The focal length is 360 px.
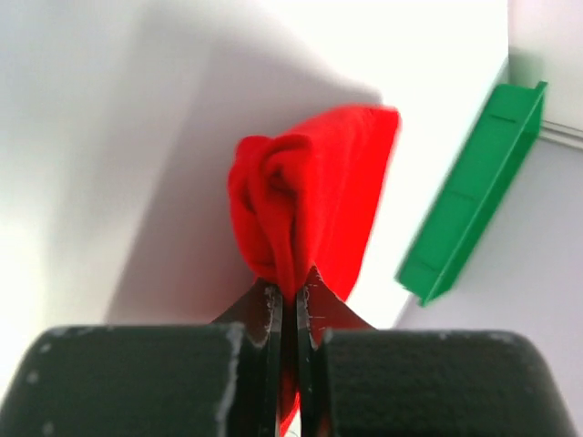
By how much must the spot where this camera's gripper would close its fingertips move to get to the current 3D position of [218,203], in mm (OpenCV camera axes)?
(-41, -28, 49)

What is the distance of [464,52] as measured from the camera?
0.376 meters

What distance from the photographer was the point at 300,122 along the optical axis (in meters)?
0.219

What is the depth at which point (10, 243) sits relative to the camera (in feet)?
0.422

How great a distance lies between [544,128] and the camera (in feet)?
2.276

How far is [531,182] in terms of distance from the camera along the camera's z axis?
712 millimetres

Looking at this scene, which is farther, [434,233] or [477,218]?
[477,218]

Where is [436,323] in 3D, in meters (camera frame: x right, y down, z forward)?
(0.311, 0.224, 0.774)

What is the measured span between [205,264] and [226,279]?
0.027 metres

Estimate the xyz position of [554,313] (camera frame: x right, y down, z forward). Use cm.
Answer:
(49.1, 17.5, 66.7)

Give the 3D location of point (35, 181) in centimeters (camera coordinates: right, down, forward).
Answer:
(-9.2, -1.4, 12.5)

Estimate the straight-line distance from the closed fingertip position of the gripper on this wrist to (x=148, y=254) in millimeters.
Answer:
78

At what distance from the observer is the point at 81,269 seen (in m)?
0.155

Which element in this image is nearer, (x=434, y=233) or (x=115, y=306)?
(x=115, y=306)

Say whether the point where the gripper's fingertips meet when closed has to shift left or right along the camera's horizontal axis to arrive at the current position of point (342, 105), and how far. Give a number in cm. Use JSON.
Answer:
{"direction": "right", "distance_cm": 3.4}

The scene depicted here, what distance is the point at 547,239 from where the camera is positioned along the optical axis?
0.686m

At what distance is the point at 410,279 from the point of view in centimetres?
57.9

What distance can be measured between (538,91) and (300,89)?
0.452m

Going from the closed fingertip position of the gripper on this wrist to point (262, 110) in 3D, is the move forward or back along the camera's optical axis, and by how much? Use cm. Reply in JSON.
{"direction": "forward", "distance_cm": 4.1}

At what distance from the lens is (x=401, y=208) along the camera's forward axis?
1.481 feet

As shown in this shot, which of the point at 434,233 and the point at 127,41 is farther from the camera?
the point at 434,233

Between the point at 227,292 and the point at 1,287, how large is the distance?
131 mm

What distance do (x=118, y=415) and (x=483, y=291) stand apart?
0.825 m

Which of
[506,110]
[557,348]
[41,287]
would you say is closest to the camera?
[41,287]

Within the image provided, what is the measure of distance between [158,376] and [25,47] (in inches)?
4.79

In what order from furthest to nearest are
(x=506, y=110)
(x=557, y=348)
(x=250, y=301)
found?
(x=557, y=348), (x=506, y=110), (x=250, y=301)

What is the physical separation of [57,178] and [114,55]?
49 mm
